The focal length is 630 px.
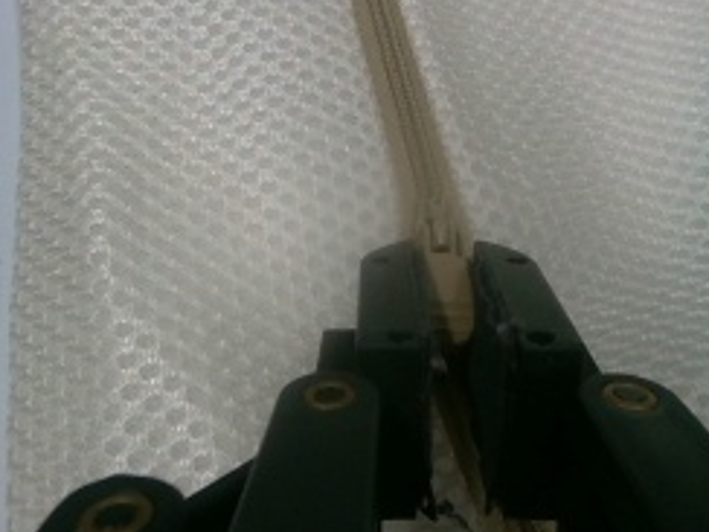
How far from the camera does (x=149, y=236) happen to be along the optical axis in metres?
0.117

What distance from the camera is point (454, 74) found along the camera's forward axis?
0.438ft

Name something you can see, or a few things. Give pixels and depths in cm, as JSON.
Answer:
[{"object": "slider", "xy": [448, 248], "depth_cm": 9.7}]

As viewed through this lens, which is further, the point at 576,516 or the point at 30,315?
the point at 30,315

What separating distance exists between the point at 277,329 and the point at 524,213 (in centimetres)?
5.4

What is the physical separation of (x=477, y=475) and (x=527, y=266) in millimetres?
30

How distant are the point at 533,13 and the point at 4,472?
14.2 cm

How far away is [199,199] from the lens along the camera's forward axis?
121 millimetres

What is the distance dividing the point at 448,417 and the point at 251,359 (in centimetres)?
3.7

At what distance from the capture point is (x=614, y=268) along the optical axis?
12.3 cm

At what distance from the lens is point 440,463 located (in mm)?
87

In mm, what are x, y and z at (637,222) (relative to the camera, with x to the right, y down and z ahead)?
(58, -9, 127)

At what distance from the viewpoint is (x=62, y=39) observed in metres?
0.131

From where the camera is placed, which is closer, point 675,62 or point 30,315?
point 30,315

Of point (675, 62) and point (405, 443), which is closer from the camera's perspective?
point (405, 443)

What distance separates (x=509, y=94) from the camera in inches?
5.32

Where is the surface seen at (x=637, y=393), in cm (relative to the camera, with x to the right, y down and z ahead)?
(3.2, 1.4, 6.9)

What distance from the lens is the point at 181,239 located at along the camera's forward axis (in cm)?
11.8
